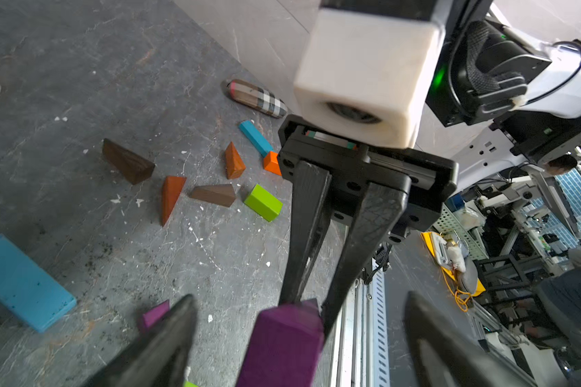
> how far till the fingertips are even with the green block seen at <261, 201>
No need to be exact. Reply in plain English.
The forward offset of the green block seen at <261, 201> from the gripper's fingertips along the approach axis is 11 inches.
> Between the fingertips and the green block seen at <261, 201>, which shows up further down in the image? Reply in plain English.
The fingertips are further down in the image.
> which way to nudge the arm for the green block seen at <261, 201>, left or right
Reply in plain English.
Aligning the TCP with the green block seen at <261, 201> requires a shift to the left.
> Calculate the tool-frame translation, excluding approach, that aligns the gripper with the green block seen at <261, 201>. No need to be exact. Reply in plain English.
To center the green block seen at <261, 201> on the tool axis, the gripper moves 3 inches left and 5 inches down.
